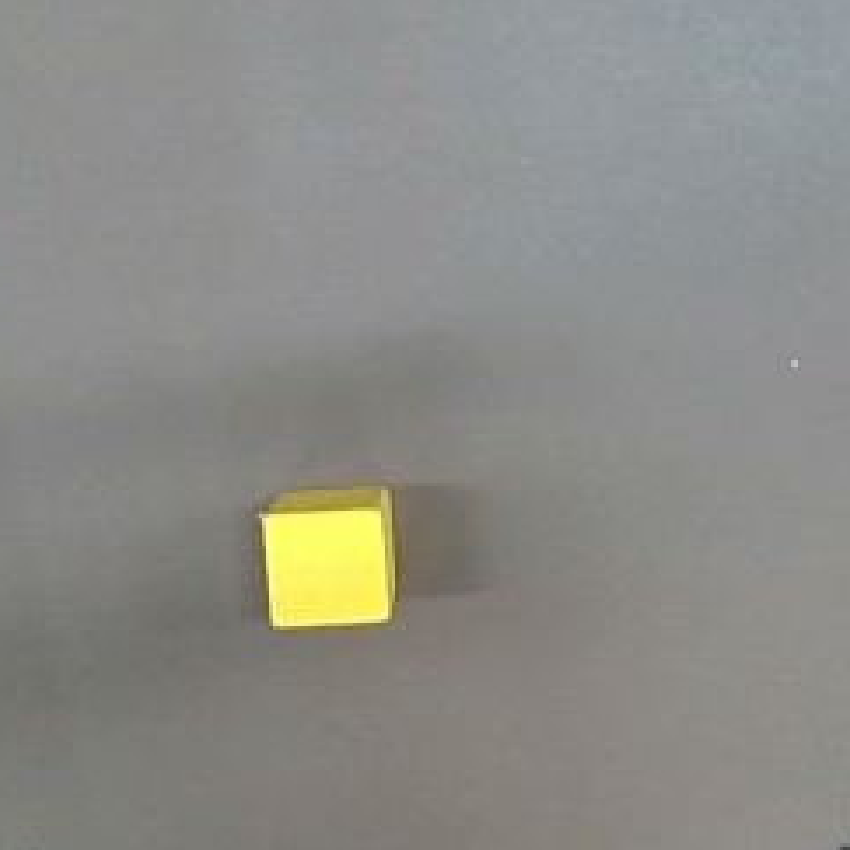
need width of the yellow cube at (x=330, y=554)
around 0.05 m
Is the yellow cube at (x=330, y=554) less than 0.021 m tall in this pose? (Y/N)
N
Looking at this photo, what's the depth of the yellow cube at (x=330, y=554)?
around 0.56 m
